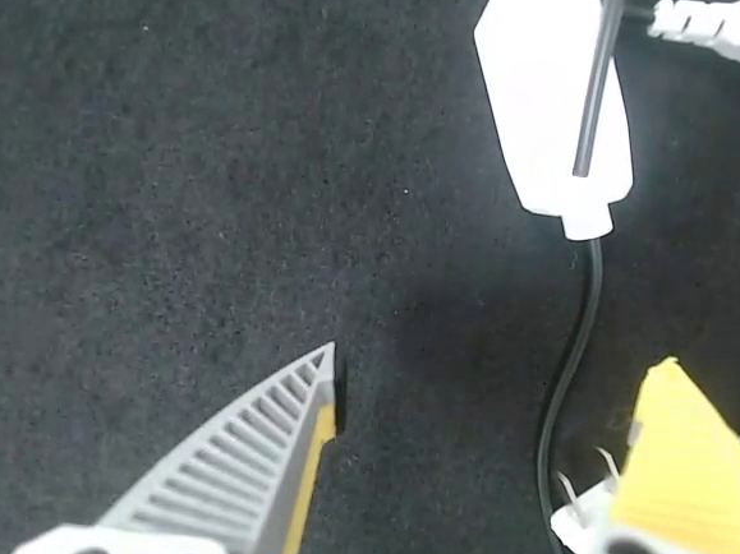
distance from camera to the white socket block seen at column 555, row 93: 4.6 inches
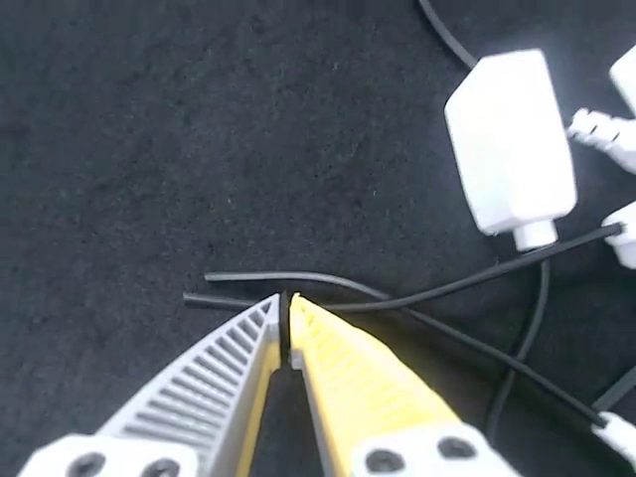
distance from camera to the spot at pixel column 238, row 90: 6.2 inches
